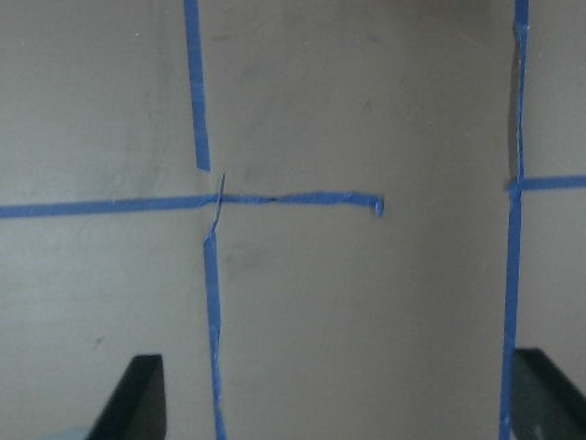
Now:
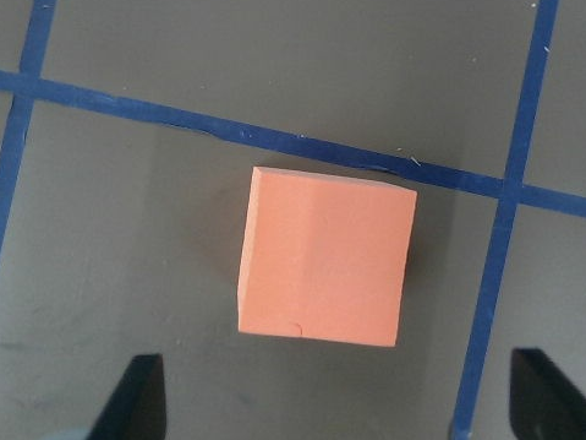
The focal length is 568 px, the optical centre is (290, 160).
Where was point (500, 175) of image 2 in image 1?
out of view
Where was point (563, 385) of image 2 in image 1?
on the gripper
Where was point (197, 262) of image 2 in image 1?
out of view
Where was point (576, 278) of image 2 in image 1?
out of view
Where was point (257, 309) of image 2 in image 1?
out of view
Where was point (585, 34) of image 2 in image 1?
out of view
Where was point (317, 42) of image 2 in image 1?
out of view
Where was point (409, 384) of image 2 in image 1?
[480, 2]
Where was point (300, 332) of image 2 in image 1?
out of view
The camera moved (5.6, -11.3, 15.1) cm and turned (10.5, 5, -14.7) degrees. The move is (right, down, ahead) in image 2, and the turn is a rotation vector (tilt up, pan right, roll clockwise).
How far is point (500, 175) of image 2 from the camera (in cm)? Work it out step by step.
In image 1: out of view, so can't triangulate
Estimated depth ≈ 27.8 cm
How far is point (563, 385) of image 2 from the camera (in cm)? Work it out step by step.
In image 1: it moves with the camera, so can't triangulate
Estimated depth ≈ 12.3 cm
